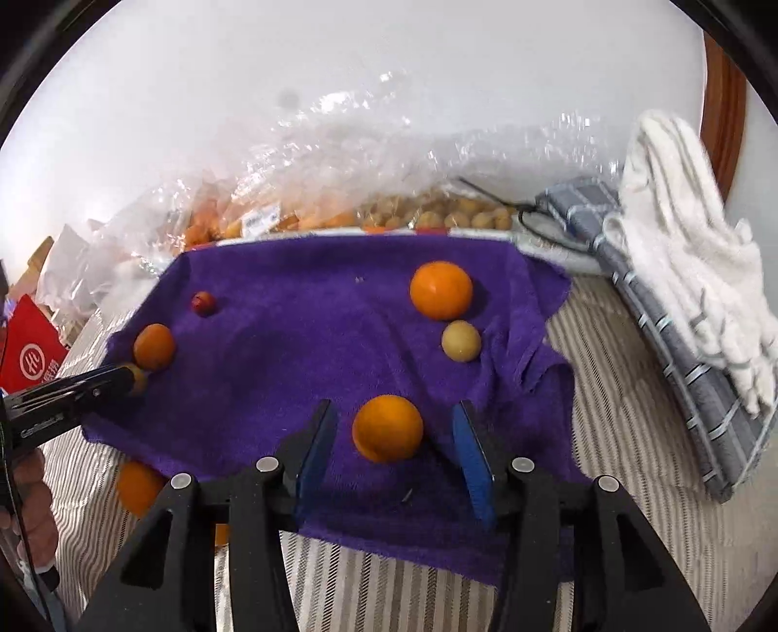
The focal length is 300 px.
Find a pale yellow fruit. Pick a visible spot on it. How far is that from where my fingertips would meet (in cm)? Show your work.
Where the fingertips would meet: pixel (395, 412), depth ≈ 12.9 cm
Pale yellow fruit: pixel (461, 341), depth ≈ 16.9 cm
Ahead = object depth - fingertip depth = 16.9 - 12.9 = 4.0 cm
Right of the fingertips ≈ 3.8 cm
Down from the fingertips ≈ -3.0 cm
Total distance = √(ahead² + right² + down²) = √(4.0² + 3.8² + (-3.0)²) = 6.3 cm
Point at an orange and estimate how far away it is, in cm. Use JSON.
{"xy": [388, 428], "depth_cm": 12.7}
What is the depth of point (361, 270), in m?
0.243
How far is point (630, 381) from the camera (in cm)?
15.9
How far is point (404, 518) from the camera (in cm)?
11.9
